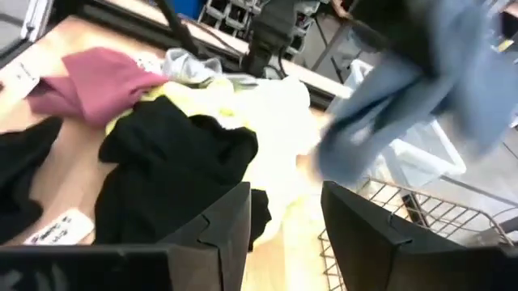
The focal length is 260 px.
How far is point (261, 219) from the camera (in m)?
0.28
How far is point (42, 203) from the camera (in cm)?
27.0
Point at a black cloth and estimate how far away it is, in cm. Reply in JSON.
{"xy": [26, 145], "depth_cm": 25.2}
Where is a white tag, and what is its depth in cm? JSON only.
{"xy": [70, 226], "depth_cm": 26.8}
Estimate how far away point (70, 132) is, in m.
0.33
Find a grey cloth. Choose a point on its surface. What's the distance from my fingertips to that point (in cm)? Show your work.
Where the fingertips would meet: at (285, 191), depth ≈ 10.9 cm
Grey cloth: at (186, 69), depth ≈ 41.6 cm
Ahead = object depth - fingertip depth = 41.6 - 10.9 = 30.7 cm
Right of the fingertips ≈ -12.8 cm
Down from the fingertips ≈ -14.1 cm
Straight-line distance = √(ahead² + right² + down²) = √(30.7² + (-12.8)² + (-14.1)²) = 36.1 cm
